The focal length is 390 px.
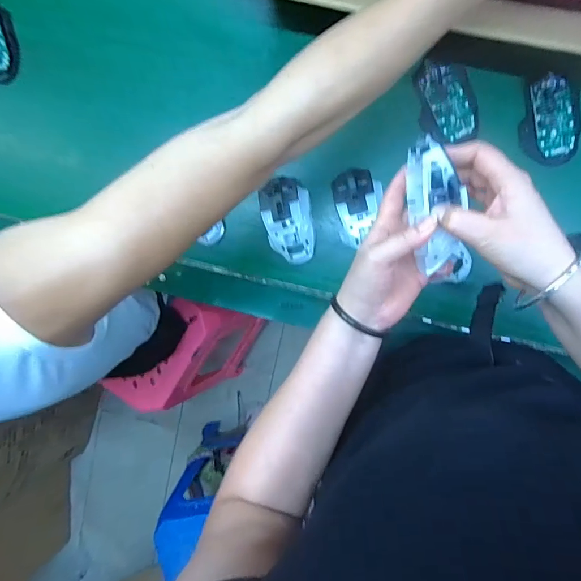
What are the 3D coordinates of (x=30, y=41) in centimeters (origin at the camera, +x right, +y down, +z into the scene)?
(-36.4, -35.8, 59.9)

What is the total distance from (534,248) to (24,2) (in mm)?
741

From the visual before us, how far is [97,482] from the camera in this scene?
1604mm

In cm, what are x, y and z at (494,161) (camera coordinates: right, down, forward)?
(15.6, -9.8, 27.4)

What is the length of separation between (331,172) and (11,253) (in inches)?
14.27

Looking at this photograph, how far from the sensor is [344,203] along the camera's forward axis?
49.0 cm

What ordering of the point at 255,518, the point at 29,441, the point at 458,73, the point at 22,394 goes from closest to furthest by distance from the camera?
the point at 255,518
the point at 22,394
the point at 458,73
the point at 29,441

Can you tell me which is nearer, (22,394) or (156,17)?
(22,394)

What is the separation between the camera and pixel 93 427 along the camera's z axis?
152.9cm

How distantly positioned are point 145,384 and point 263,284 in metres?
0.54

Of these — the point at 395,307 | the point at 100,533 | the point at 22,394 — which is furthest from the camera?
the point at 100,533

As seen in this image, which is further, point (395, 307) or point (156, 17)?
point (156, 17)

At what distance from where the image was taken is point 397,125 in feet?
1.63

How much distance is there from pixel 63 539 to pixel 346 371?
1778 mm

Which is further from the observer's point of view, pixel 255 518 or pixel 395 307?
pixel 395 307

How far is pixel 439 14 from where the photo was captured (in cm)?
29.7

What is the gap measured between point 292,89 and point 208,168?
9.4cm

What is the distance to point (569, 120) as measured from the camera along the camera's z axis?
17.34 inches

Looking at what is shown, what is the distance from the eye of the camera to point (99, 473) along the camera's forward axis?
1.60 meters

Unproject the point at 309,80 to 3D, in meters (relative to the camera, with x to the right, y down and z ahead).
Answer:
(0.017, -0.163, 0.295)

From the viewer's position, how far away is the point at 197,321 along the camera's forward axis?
89.6 centimetres

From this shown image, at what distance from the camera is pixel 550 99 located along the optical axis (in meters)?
0.44

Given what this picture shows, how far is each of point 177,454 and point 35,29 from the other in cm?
133.2
